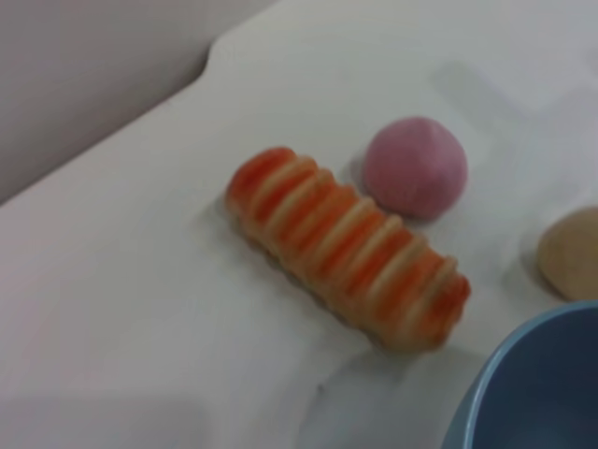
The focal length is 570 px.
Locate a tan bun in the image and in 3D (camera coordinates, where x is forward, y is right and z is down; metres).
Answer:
[572, 253], at (0.318, 0.154, 0.015)

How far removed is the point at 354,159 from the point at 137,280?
0.165 meters

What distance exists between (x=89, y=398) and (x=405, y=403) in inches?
5.81

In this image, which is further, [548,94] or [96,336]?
[548,94]

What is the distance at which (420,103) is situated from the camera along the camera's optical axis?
1.410 ft

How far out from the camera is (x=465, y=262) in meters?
0.340

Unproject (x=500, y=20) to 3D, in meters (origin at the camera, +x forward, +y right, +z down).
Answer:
(0.525, 0.189, -0.189)

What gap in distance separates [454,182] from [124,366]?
207mm

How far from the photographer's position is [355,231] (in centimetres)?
29.1

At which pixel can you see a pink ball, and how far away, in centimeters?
(415,166), 32.9 centimeters

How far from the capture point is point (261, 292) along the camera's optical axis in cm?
30.5

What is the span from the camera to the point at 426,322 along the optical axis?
273 mm

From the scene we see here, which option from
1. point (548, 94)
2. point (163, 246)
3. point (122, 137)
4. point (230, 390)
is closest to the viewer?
point (230, 390)

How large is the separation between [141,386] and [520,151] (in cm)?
30.4

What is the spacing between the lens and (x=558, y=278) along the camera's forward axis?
12.91 inches

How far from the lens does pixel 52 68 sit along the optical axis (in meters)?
0.325

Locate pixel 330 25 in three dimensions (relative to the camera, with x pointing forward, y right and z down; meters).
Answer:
(0.477, 0.031, -0.168)

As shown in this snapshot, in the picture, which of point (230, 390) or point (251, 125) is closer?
point (230, 390)

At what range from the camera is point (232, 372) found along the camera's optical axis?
0.275 m
